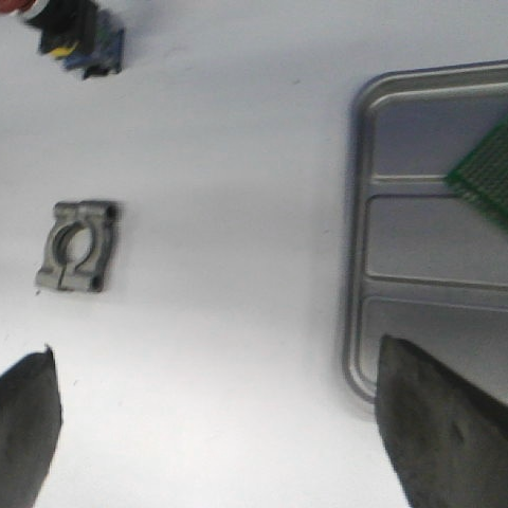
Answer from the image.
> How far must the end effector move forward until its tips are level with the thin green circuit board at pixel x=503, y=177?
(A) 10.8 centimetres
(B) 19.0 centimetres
A
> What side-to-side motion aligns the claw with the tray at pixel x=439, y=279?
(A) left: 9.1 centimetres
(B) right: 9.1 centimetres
B
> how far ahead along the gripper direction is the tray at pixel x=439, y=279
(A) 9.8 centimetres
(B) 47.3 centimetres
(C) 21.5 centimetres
A
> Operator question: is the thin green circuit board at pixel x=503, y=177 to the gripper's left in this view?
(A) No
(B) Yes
A
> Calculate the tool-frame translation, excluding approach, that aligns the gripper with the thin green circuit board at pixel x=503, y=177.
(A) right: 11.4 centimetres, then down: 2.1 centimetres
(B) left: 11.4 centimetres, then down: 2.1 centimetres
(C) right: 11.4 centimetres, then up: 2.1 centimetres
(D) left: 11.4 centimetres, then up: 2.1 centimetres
C
